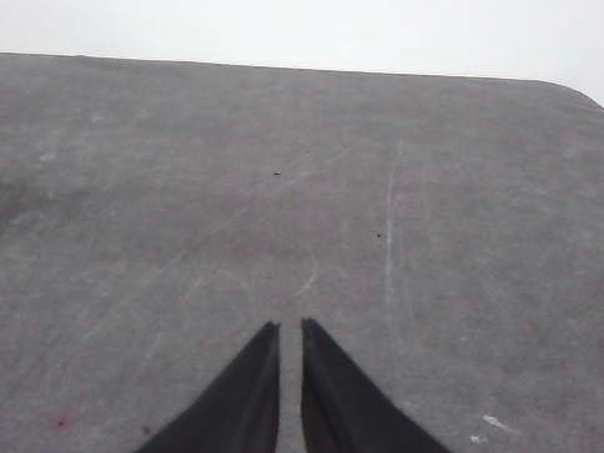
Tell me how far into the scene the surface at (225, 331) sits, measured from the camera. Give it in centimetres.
approx. 30.2 centimetres
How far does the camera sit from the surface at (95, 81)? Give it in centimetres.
approx. 61.1 centimetres
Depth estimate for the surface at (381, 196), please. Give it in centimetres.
approx. 43.9 centimetres
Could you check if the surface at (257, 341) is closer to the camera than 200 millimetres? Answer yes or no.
yes
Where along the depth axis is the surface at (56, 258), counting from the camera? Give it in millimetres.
approx. 343 millimetres
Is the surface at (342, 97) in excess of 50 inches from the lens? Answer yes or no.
no
